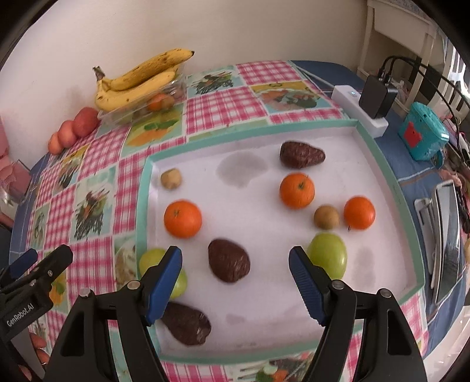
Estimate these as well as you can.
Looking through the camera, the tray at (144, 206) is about 188 mm away.
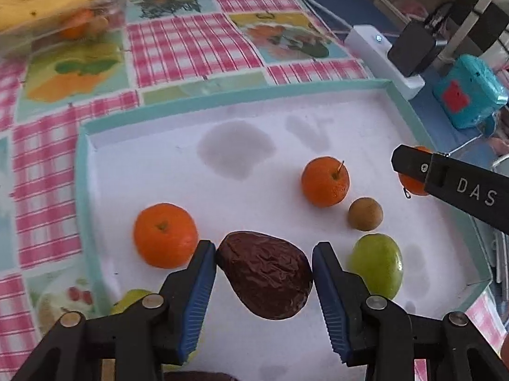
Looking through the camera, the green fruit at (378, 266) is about 170 mm away.
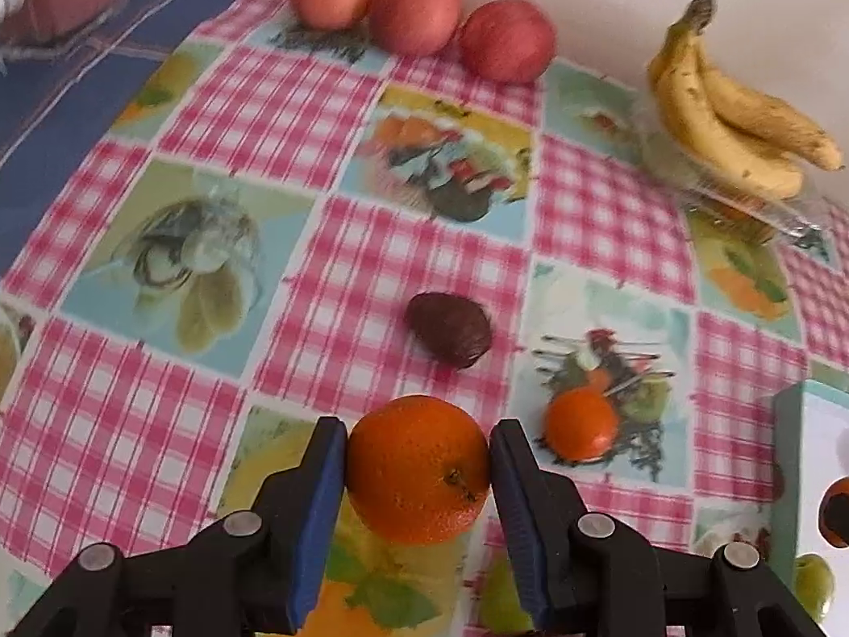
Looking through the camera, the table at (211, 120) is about 299 mm away.
